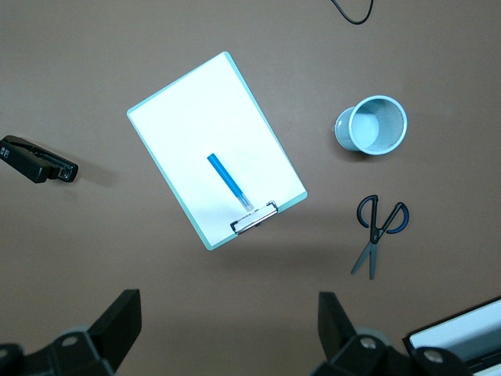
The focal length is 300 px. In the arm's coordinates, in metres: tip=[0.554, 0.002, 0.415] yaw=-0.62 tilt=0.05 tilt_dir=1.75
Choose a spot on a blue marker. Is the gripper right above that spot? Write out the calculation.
Blue marker: pixel (213, 158)
Spot straight below the gripper: (253, 203)
Offset right in the picture ≈ -0.071 m
Offset up in the picture ≈ 0.086 m
Picture right, in the arm's axes = (cos(yaw), sin(yaw)) = (cos(-0.62), sin(-0.62)) = (0.814, -0.581)
Picture up, in the arm's axes = (-sin(yaw), cos(yaw)) = (0.581, 0.814)
Move = offset right × picture right + offset up × picture up = -0.071 × (0.814, -0.581) + 0.086 × (0.581, 0.814) = (-0.008, 0.111) m
Target = tip + move = (0.554, 0.002) + (-0.008, 0.111) = (0.546, 0.113) m
Length of the move = √((-0.008)² + 0.111²) = 0.111 m
Lined up (within 0.02 m)? 0.111 ≥ 0.02, so no
